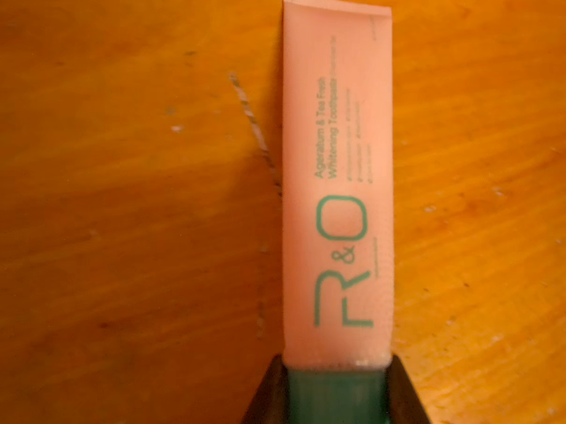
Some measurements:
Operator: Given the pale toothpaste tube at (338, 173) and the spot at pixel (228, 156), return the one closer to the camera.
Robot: The pale toothpaste tube at (338, 173)
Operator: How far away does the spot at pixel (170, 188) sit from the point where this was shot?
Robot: 12.0 cm
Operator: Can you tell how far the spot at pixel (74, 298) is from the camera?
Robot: 11.3 cm
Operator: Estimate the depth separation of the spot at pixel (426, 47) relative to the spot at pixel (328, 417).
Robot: 6.6 cm
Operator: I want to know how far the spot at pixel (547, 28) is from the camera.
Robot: 14.7 cm
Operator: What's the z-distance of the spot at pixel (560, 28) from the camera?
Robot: 14.8 cm
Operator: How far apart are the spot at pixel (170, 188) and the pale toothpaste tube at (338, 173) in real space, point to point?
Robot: 6.3 cm
